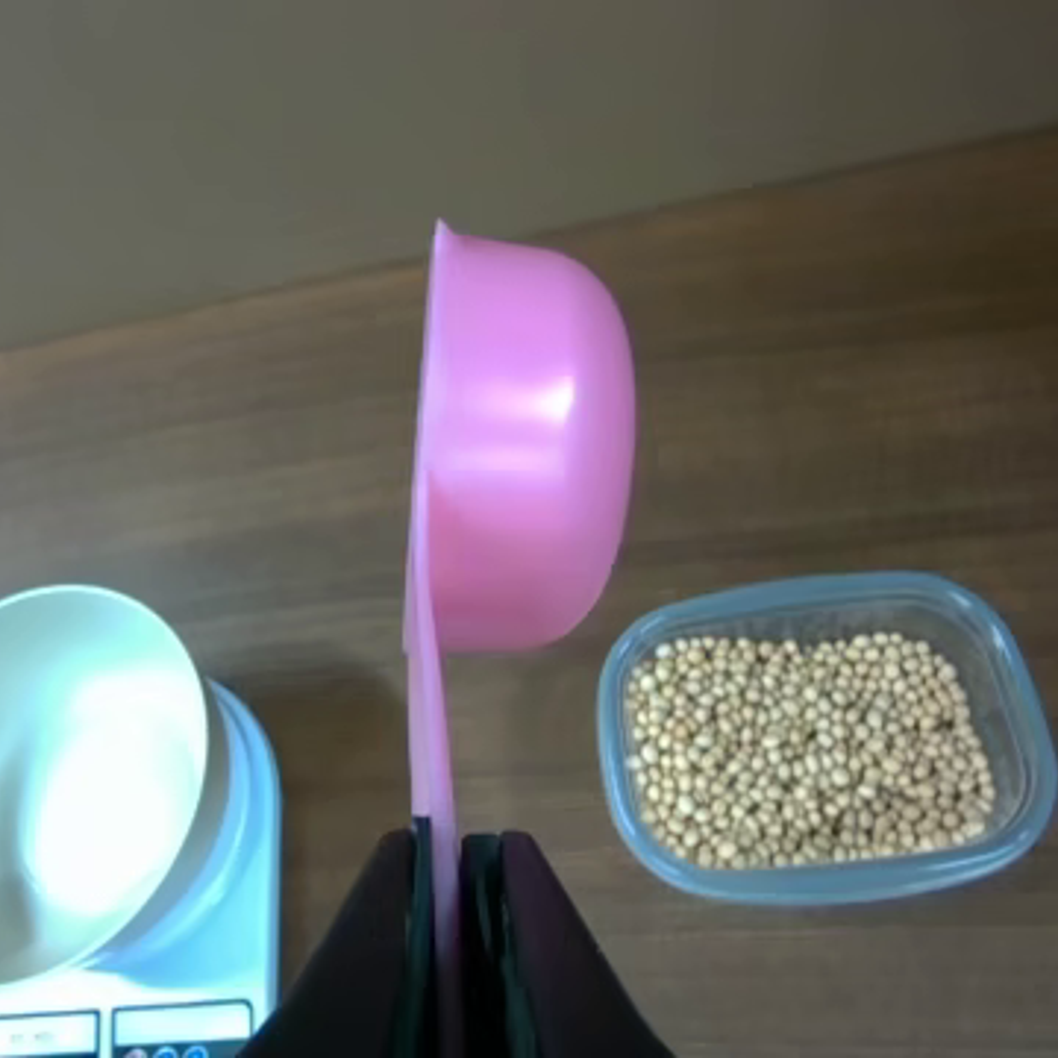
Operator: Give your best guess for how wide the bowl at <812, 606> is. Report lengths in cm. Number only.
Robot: 15.8
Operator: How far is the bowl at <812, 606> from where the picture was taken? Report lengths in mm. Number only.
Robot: 387
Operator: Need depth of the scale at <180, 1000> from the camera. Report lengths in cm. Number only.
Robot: 41.6
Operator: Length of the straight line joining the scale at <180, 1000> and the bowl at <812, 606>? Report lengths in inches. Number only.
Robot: 12.6
